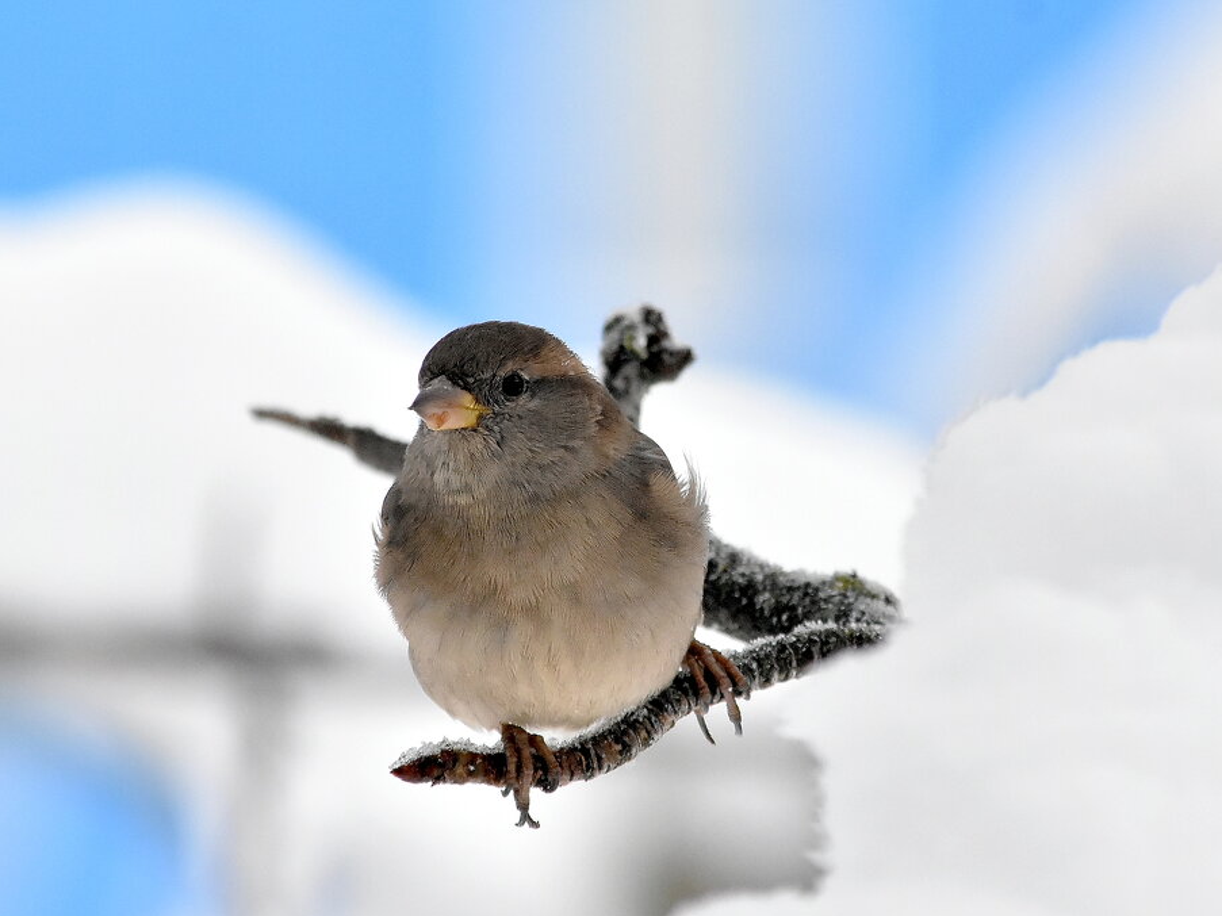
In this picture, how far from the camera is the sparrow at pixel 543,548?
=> 40.6 centimetres
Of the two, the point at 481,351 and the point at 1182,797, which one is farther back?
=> The point at 481,351
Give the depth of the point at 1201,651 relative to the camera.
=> 23.4 centimetres
